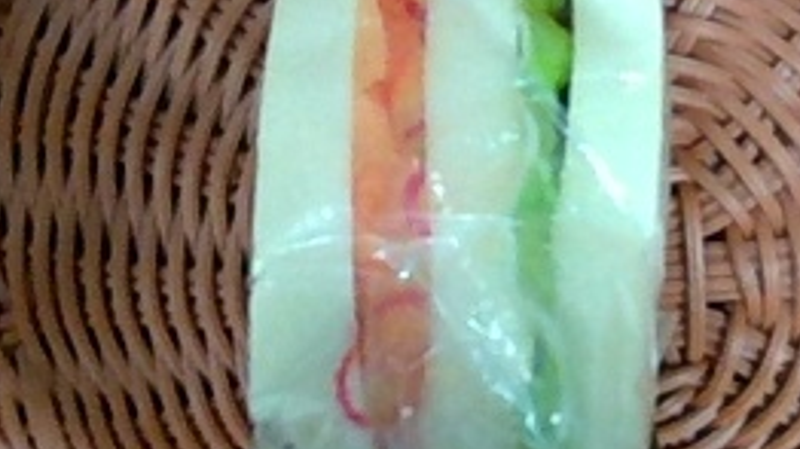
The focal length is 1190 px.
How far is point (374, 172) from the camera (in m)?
0.133
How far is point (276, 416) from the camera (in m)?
0.125
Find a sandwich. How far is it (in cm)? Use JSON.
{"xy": [459, 352], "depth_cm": 12.6}
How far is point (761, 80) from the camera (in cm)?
18.8
